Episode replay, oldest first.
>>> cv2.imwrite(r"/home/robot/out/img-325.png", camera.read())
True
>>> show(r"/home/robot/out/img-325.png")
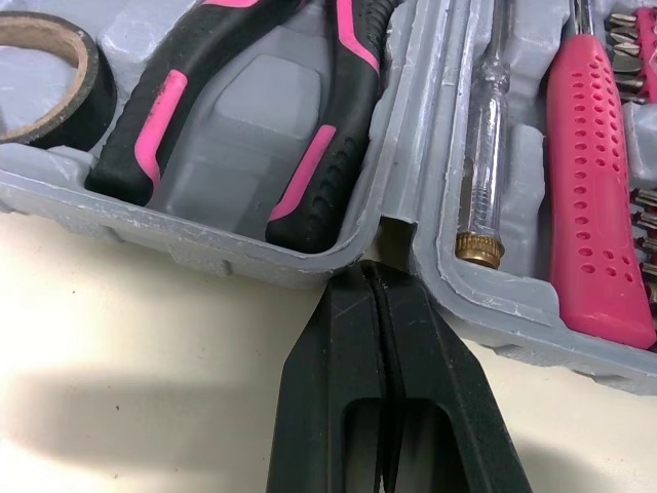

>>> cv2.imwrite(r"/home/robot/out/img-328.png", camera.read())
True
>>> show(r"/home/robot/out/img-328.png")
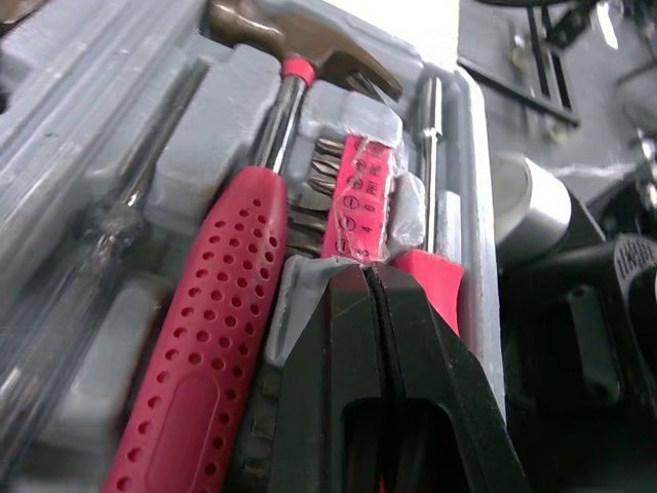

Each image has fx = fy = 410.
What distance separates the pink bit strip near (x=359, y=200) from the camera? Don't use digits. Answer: Five inches.
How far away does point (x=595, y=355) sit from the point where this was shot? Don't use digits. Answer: Seven inches.
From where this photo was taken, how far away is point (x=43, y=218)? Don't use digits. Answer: Three inches.
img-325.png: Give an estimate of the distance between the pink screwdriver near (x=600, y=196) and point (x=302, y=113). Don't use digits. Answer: Three inches.
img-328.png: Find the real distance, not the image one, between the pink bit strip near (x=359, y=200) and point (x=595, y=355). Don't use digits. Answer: Five inches.
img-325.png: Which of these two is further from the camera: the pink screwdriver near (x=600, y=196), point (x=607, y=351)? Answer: The pink screwdriver near (x=600, y=196).
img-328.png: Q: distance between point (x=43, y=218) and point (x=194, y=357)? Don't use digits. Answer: Two inches.
